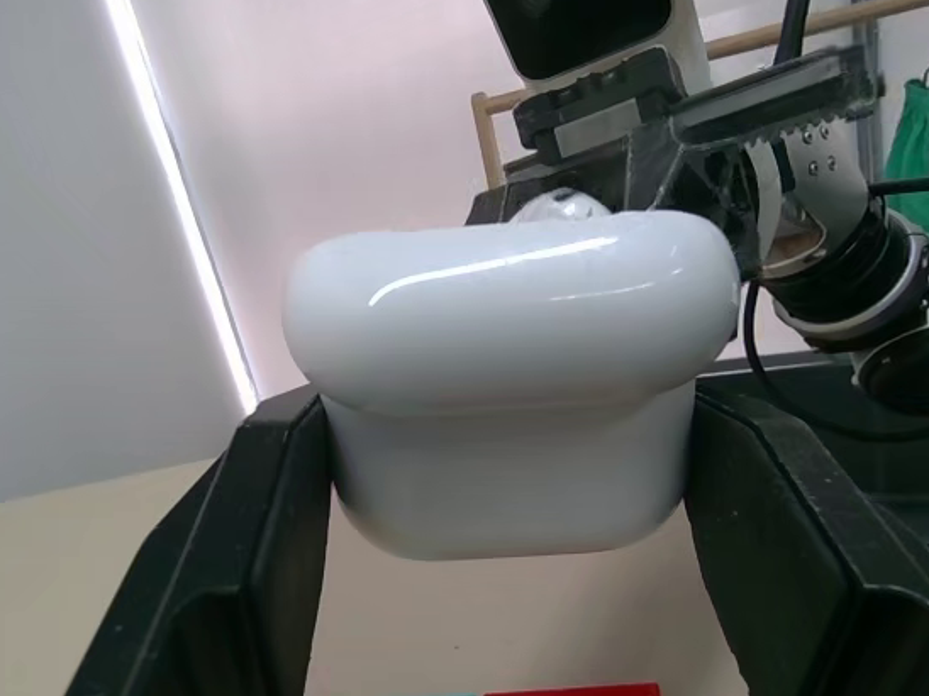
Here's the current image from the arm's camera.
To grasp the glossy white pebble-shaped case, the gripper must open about 4.7 cm.
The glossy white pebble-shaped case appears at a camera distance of 7.7 cm.
